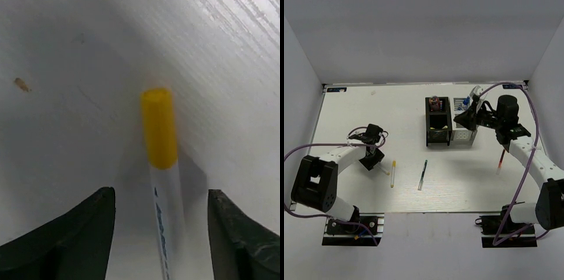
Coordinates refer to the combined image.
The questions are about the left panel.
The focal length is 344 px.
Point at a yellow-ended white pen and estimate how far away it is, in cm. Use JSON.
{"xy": [160, 154], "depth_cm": 13.9}
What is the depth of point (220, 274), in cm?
10.9
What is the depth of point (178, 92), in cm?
13.5
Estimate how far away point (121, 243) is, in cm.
17.1
